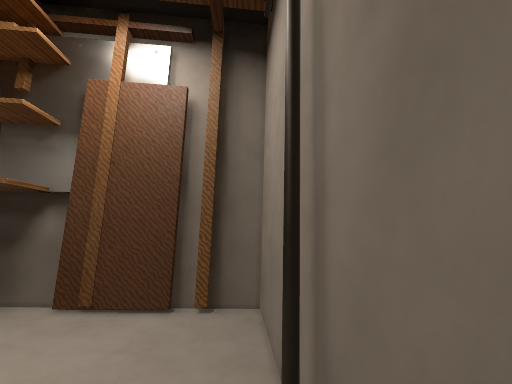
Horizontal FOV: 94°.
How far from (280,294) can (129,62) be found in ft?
8.05

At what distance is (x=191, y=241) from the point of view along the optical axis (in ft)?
7.00

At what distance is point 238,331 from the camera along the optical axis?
1.62 meters

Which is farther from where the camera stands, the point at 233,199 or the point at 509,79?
the point at 233,199

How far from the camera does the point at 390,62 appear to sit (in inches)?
15.09

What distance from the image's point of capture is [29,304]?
195.2cm

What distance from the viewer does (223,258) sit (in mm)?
2132

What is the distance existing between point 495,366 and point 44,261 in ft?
8.95

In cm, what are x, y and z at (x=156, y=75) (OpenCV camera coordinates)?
(-95.3, -111.6, 227.4)

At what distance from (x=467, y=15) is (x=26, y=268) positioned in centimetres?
288.6

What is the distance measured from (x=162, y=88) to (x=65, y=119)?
35.60 inches

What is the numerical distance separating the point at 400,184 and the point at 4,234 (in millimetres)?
2905

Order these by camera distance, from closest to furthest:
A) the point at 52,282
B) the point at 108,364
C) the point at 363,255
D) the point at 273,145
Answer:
the point at 363,255 → the point at 108,364 → the point at 273,145 → the point at 52,282

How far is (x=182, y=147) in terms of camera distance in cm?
213.9

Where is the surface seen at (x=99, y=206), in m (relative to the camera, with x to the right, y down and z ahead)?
(-1.312, 0.122, 1.990)

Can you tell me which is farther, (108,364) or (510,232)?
(108,364)

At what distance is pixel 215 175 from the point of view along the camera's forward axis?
2185 millimetres

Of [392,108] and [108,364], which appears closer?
[392,108]

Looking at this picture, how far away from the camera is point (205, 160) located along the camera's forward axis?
6.968 ft

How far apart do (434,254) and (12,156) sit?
294.1cm

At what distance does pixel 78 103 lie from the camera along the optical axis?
2.17 metres

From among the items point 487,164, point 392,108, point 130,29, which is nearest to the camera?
point 487,164

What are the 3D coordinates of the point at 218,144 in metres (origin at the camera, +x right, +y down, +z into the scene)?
(-0.362, -0.458, 2.291)
